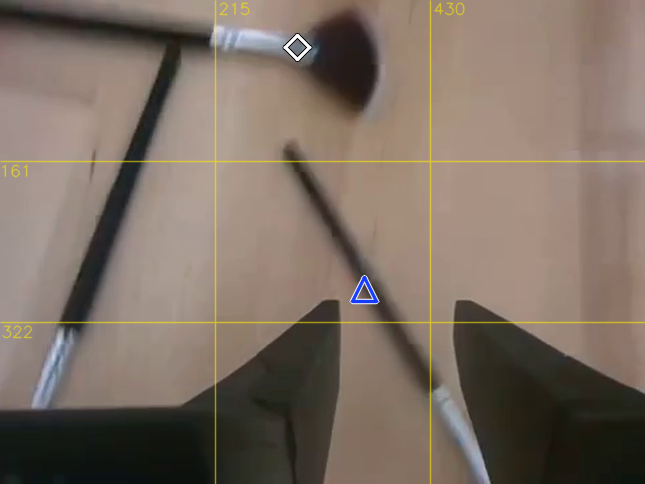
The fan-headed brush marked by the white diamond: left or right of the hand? left
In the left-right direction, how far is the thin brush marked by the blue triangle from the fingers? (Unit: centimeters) 1 centimeter left
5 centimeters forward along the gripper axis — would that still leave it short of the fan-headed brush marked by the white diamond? yep
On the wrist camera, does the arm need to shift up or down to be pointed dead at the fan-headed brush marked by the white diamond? up
